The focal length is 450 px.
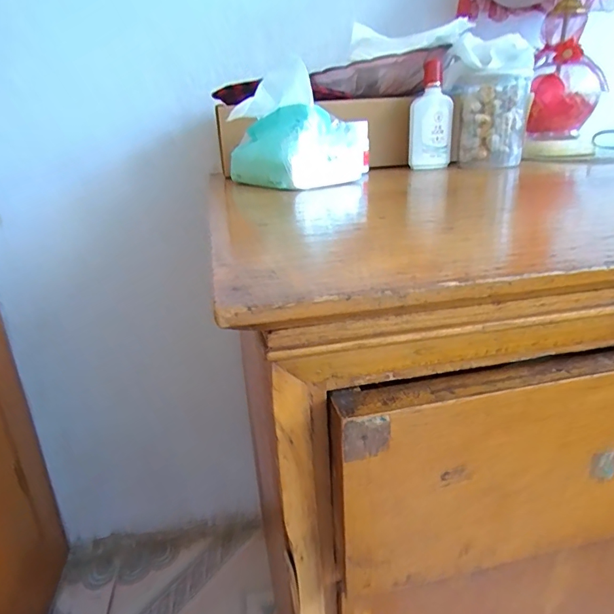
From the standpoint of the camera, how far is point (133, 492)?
1043 millimetres

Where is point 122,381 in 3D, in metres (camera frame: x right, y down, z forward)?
(-0.413, 0.167, 1.015)

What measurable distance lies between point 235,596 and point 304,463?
83.5 cm

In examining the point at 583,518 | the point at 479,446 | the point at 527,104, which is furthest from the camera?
the point at 527,104

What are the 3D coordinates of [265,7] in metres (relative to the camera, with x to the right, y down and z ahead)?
(-0.066, -0.478, 0.726)

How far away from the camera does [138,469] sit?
105.0 cm

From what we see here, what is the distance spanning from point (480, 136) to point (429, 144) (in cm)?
6.5

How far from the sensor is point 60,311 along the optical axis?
90.7 cm

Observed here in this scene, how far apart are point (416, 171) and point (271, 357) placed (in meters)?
0.50

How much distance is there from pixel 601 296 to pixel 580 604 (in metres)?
0.24

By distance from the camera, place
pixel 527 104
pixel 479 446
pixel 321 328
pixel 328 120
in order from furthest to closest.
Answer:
1. pixel 527 104
2. pixel 328 120
3. pixel 479 446
4. pixel 321 328

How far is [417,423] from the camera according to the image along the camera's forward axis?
219 millimetres

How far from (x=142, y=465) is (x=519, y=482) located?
986 millimetres

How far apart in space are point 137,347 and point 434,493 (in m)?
0.89

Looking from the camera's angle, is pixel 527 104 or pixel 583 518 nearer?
pixel 583 518

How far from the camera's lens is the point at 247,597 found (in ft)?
2.91

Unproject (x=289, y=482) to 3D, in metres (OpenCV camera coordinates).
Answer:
(-0.009, 0.089, 0.230)

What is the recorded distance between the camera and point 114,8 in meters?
0.62

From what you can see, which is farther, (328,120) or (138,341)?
(138,341)

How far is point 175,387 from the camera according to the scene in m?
1.06

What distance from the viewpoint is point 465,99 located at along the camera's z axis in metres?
0.60

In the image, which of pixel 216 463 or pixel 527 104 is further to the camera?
pixel 216 463

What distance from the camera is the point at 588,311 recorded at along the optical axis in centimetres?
22.7
